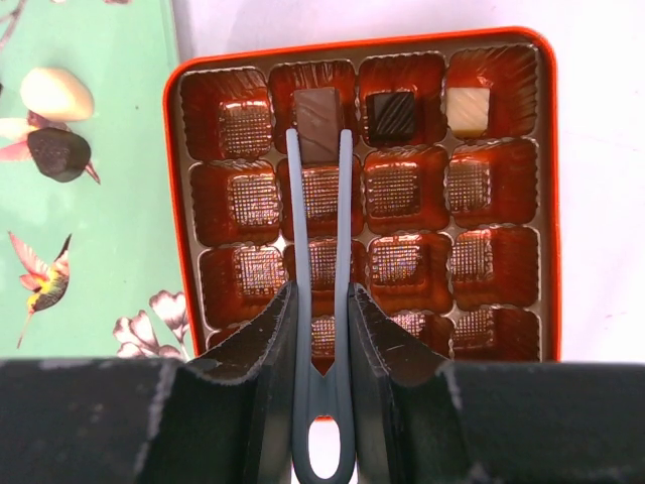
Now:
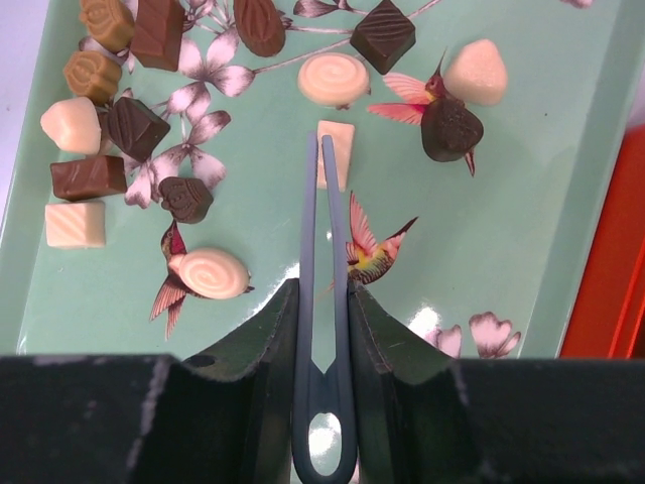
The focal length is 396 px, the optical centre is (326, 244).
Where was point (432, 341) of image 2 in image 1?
[128, 330]
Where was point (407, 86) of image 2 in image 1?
[13, 127]
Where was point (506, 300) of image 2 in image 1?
[171, 276]
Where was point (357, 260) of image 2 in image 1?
[40, 286]
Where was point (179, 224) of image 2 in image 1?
out of view
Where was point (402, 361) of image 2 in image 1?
on the gripper
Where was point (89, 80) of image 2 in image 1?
out of view
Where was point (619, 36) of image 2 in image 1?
[165, 17]
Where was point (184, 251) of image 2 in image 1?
out of view
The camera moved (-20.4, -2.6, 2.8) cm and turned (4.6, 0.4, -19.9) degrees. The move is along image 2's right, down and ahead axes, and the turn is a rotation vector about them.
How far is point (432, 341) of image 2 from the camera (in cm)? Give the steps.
Match in image 1: (128, 330)
Lens distortion: small
Corrected for the turn = (128, 330) rotated by (-4.6, -0.4, 19.9) degrees = (99, 289)
Shift in x = 99 - 432 = -333 px
Pixels from centre = 99 - 326 = -227 px
Depth = (focal length * move right - pixels from centre * move ahead) / shift = (396 * (-20.4) - (-227) * 2.8) / (-333) = (-8078.4 - (-635.6)) / (-333) = -7442.8 / (-333) = 22.4 cm
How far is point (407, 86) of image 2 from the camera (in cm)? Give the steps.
Match in image 1: (13, 127)
Lens distortion: small
Corrected for the turn = (13, 127) rotated by (-4.6, -0.4, 19.9) degrees = (70, 63)
Shift in x = 70 - 407 = -337 px
Pixels from centre = 70 - 326 = -256 px
Depth = (focal length * move right - pixels from centre * move ahead) / shift = (396 * (-20.4) - (-256) * 2.8) / (-337) = (-8078.4 - (-716.8)) / (-337) = -7361.6 / (-337) = 21.8 cm
